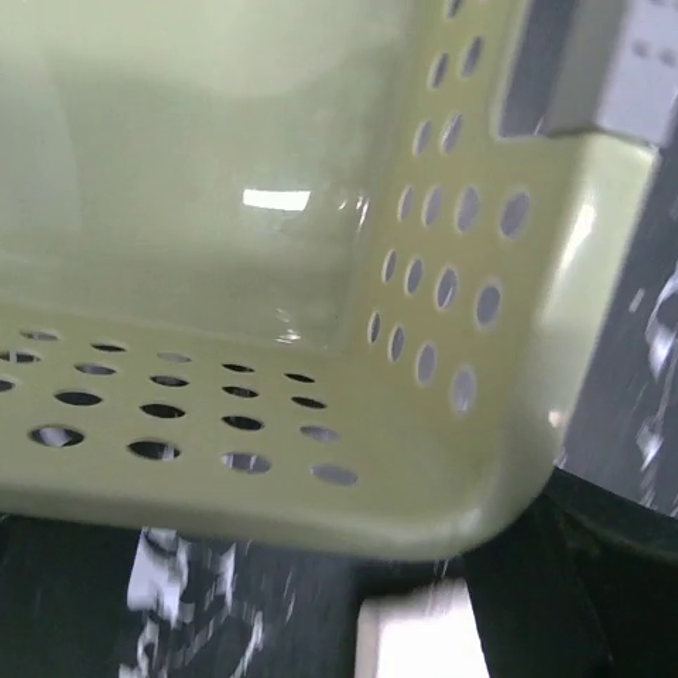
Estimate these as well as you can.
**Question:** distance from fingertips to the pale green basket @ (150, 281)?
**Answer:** 49 mm

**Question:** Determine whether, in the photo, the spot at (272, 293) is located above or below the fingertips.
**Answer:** above

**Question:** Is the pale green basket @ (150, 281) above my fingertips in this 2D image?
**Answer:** yes

